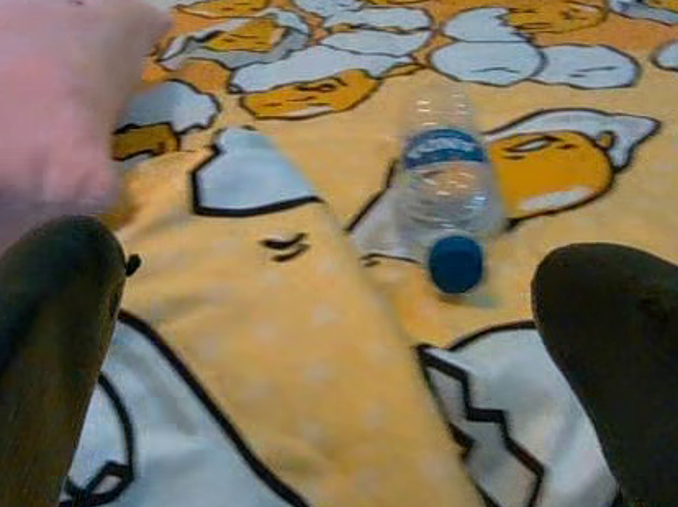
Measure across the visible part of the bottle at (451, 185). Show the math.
Physical span ≈ 5.4 cm
Opposite edges: (400, 185), (497, 185)
Span in pixels = 497 - 400 = 97 px
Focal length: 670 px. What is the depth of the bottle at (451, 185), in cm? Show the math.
Depth = focal length · physical span / span in pixels = 670 · 5.4 / 97 = 37.3 cm
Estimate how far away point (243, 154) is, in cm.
35.7
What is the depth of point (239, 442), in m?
0.275
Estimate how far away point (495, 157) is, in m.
0.464
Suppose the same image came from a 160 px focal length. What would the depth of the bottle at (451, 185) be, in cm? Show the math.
Depth = focal length · physical span / span in pixels = 160 · 5.4 / 97 = 8.9 cm
